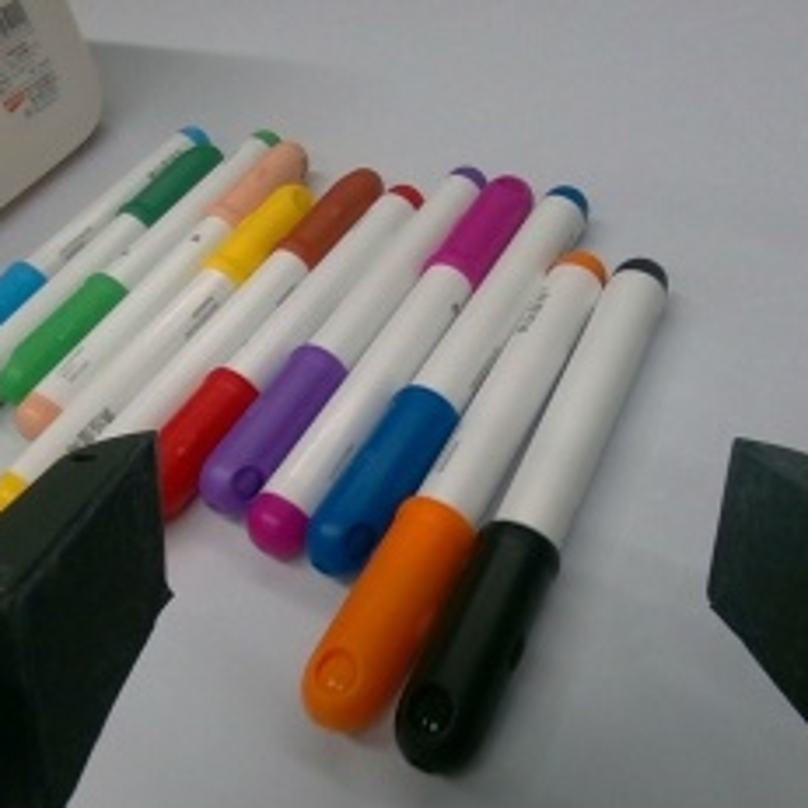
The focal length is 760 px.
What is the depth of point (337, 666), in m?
0.142
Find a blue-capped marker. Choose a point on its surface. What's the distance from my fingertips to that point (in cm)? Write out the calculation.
Where the fingertips would meet: at (423, 465), depth ≈ 11.2 cm
Blue-capped marker: at (386, 470), depth ≈ 17.0 cm
Ahead = object depth - fingertip depth = 17.0 - 11.2 = 5.8 cm
Right of the fingertips ≈ -0.4 cm
Down from the fingertips ≈ 0.5 cm
Distance = sqrt(ahead^2 + right^2 + down^2) = sqrt(5.8^2 + (-0.4)^2 + 0.5^2) = 5.8 cm
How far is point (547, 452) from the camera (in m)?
0.166
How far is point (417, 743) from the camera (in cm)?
13.2
